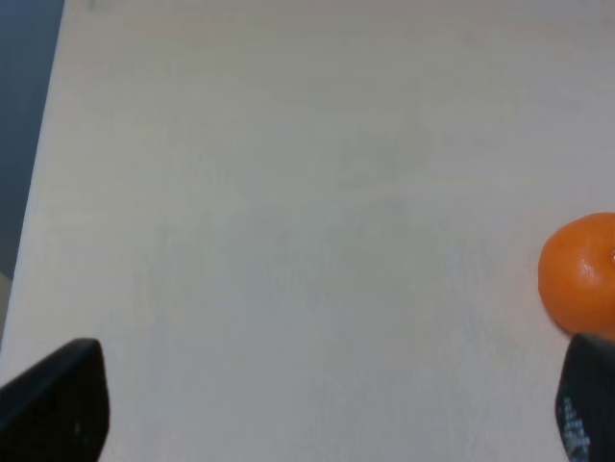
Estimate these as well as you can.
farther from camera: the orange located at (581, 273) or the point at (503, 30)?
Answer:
the point at (503, 30)
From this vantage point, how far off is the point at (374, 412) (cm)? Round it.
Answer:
35 cm
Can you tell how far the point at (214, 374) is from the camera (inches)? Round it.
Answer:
14 in
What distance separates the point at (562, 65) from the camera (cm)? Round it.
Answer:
48 cm
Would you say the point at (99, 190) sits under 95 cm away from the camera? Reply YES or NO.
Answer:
YES
